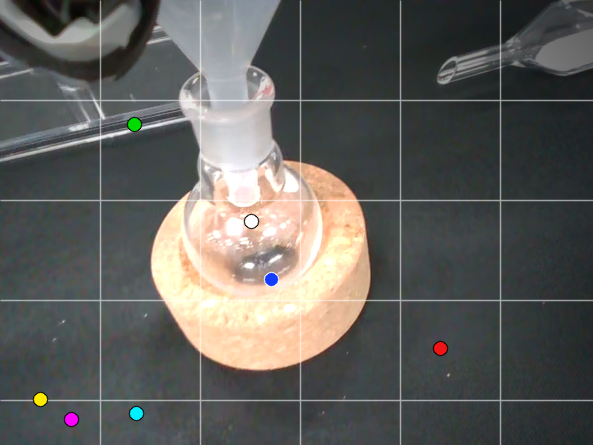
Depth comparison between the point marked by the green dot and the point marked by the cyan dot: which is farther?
point marked by the green dot
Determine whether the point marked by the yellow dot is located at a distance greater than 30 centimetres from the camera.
nope
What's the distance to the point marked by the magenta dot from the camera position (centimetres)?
20.0
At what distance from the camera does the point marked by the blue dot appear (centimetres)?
18.6
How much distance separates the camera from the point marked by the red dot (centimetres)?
19.6
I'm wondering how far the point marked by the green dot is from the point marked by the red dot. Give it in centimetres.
20.7
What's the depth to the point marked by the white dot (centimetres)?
18.2
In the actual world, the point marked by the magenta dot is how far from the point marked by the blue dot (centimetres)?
8.8
